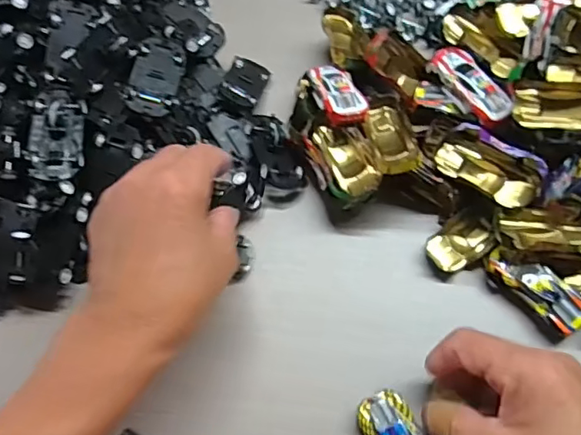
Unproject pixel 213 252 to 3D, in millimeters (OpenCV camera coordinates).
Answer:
(-39, 17, 281)

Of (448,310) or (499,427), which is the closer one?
(499,427)

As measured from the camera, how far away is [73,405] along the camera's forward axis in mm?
244

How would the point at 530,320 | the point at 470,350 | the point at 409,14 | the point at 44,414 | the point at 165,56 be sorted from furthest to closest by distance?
the point at 409,14
the point at 165,56
the point at 530,320
the point at 470,350
the point at 44,414

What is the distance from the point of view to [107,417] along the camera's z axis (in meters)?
0.25

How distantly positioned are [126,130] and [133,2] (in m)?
0.11

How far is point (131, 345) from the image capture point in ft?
0.84

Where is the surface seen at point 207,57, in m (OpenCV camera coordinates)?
(-0.061, -0.118, 0.404)

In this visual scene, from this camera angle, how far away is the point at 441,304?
1.127 ft

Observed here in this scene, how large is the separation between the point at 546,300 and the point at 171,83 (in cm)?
26.8

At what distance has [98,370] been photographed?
25.1 cm

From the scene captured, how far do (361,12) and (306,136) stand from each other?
140 mm

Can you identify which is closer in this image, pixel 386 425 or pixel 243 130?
pixel 386 425

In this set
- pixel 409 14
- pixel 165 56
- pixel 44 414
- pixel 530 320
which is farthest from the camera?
pixel 409 14

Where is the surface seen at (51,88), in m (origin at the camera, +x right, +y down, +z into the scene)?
(-0.154, -0.083, 0.356)

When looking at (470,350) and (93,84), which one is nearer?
(470,350)

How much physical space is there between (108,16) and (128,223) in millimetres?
174

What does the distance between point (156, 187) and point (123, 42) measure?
5.77 inches

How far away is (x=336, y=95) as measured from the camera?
0.36 meters

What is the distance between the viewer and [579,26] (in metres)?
0.35

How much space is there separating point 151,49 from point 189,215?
0.502 ft

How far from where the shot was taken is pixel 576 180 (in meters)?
0.33

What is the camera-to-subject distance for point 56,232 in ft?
1.09
